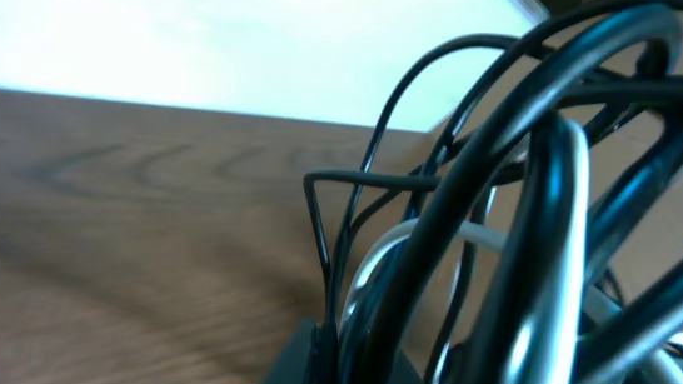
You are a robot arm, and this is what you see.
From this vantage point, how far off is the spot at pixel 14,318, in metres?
around 0.306 metres

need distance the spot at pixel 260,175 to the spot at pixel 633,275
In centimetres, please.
around 77.0 centimetres

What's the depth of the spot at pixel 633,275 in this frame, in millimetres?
around 811 millimetres

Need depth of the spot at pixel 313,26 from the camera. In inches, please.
around 21.1 inches

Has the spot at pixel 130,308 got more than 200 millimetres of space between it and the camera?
yes

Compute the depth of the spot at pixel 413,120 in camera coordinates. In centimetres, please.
around 97.2 centimetres

